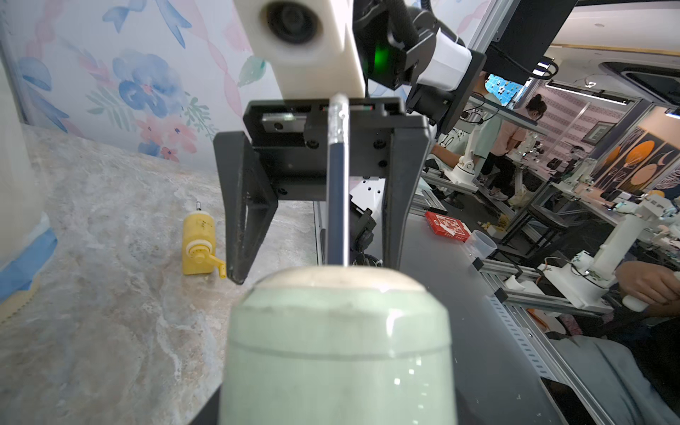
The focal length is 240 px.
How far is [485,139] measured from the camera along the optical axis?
1177mm

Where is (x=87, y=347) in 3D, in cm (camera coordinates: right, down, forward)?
(-29.6, 14.7, 28.4)

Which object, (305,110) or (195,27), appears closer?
(305,110)

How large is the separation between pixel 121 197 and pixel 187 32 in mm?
351

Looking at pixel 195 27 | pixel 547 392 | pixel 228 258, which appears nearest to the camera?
pixel 228 258

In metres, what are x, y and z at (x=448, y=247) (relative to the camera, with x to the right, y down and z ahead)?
(0.356, 0.092, 0.746)

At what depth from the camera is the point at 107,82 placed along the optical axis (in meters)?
0.55

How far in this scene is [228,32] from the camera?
0.51 metres

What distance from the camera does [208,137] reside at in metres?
0.64

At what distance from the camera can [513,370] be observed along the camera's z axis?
1.540ft

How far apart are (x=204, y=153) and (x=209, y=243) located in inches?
15.48

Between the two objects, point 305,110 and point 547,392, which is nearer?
point 305,110

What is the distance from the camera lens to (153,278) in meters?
0.37

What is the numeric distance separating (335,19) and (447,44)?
294 millimetres

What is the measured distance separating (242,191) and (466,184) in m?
1.34

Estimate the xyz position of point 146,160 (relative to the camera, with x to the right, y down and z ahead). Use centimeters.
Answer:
(-45.4, -12.5, 57.3)

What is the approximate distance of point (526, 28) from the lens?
63.7 centimetres

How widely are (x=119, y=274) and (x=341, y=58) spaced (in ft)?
1.43

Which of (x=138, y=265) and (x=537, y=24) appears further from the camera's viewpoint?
(x=537, y=24)

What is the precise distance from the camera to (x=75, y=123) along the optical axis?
1.928 ft

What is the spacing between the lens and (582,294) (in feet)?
2.28

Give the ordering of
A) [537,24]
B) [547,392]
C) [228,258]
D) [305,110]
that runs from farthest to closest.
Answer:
[537,24]
[547,392]
[305,110]
[228,258]

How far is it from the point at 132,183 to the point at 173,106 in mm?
207
